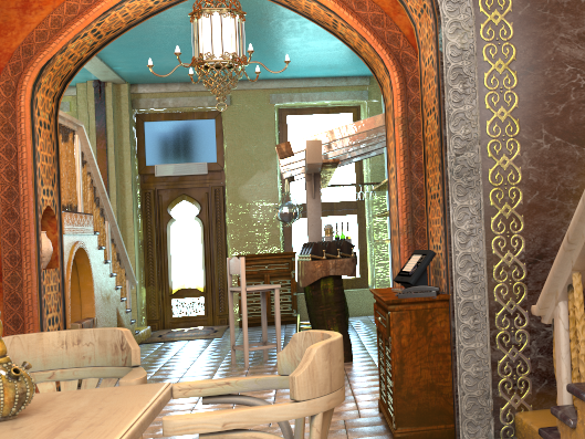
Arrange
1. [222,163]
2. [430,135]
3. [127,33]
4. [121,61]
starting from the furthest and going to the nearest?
1. [222,163]
2. [121,61]
3. [127,33]
4. [430,135]

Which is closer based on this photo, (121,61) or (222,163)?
(121,61)

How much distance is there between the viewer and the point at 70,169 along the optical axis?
1185 centimetres

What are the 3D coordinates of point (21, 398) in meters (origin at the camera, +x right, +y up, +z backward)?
(-0.80, -0.55, -3.07)

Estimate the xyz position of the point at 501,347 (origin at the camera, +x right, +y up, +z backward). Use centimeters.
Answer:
(149, -91, -652)

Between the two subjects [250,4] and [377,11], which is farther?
[250,4]

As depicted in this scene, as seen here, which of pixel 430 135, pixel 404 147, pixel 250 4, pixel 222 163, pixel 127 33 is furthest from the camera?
pixel 222 163

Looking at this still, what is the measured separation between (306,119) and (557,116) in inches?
446

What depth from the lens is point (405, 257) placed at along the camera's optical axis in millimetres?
9654

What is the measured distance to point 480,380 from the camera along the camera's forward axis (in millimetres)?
6417

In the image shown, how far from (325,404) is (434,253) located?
4.13 m

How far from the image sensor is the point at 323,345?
300cm

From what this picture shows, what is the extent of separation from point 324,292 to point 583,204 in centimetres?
673

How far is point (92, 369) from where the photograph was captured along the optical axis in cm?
429

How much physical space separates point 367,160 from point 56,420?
48.7 feet

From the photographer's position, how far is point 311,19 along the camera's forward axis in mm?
10841

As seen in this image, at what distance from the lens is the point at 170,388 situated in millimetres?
3549

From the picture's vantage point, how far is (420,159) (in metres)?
9.74

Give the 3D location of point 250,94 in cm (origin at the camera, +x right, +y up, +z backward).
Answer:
(-74, 228, -1760)

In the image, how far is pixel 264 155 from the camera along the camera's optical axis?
57.7 feet

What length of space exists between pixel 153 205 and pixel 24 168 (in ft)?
26.2

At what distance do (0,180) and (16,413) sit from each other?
703 cm

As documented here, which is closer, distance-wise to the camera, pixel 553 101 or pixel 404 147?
pixel 553 101
